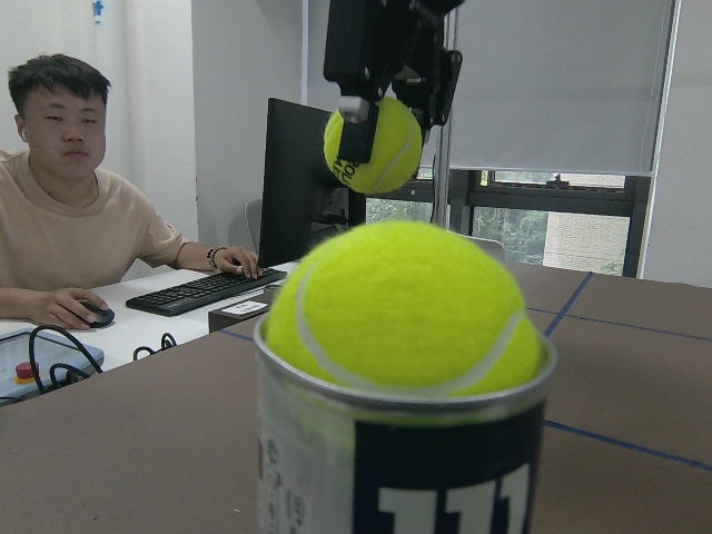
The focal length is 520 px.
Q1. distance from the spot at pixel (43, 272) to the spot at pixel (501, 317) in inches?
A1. 52.5 inches.

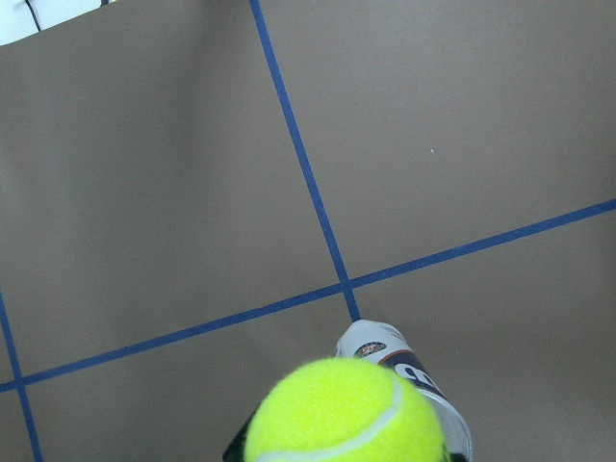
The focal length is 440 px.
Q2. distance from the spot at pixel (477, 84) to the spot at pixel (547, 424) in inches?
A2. 14.2 inches.

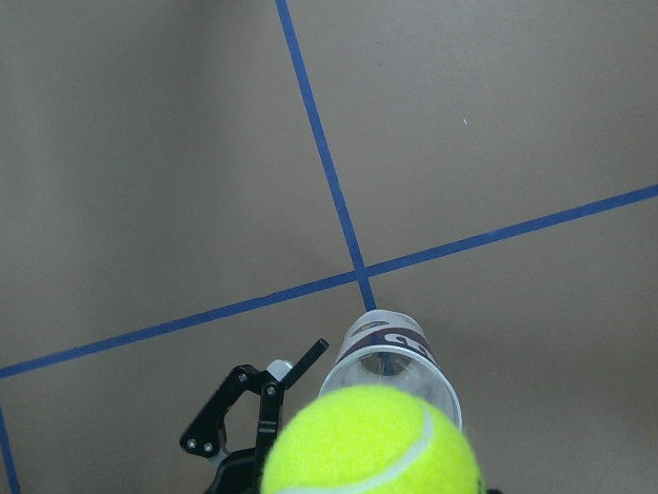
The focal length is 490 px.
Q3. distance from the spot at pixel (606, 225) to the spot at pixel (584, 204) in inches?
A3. 1.1 inches.

